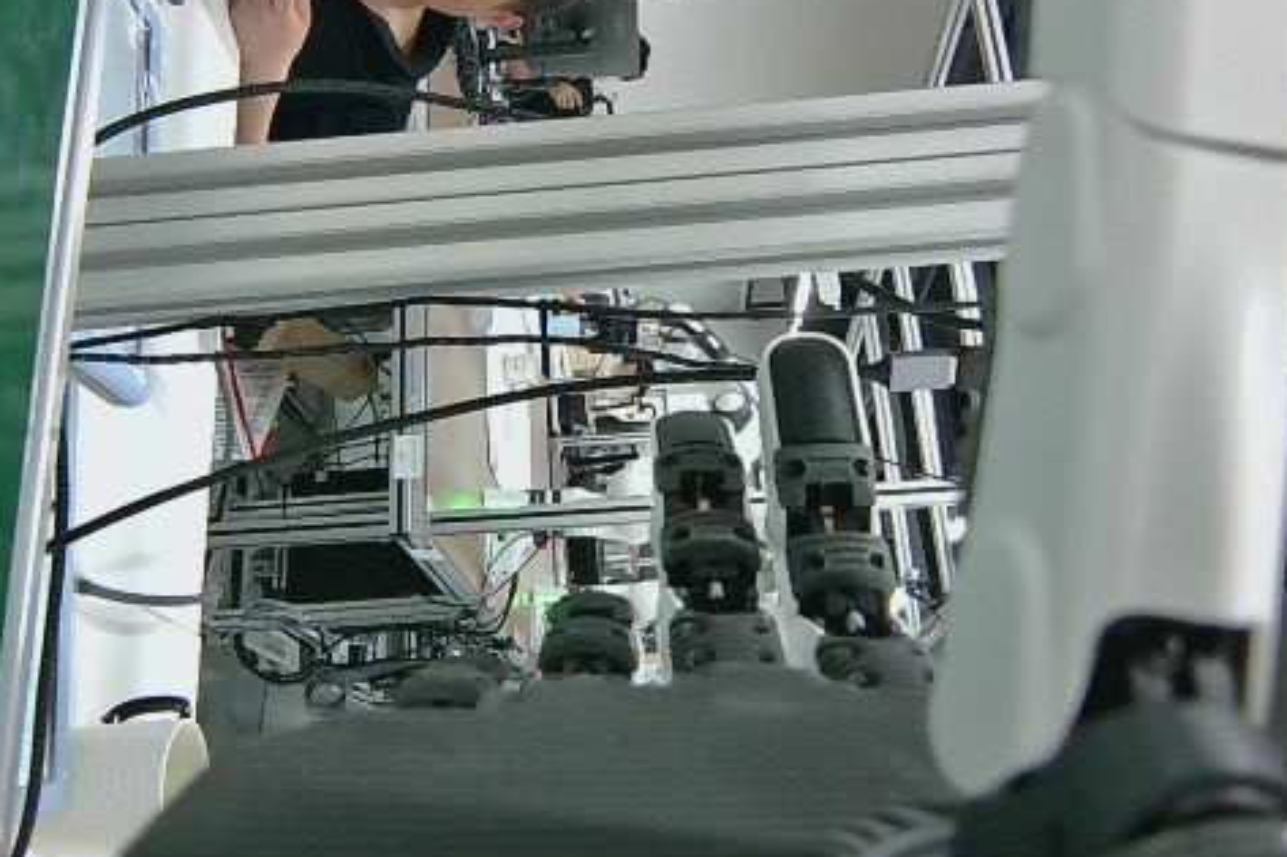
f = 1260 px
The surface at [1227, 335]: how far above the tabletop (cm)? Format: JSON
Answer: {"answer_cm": 17.4}
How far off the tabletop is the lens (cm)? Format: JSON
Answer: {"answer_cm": 14.4}
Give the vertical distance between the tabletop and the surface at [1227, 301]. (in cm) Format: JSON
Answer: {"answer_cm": 17.4}
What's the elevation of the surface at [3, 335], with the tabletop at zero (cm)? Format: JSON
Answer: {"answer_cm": 0.0}
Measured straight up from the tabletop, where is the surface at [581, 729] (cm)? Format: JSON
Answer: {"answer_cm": 13.7}
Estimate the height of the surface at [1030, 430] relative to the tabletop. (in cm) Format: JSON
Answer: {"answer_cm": 16.5}
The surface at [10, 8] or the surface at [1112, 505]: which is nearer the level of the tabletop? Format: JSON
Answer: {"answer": "surface at [10, 8]"}
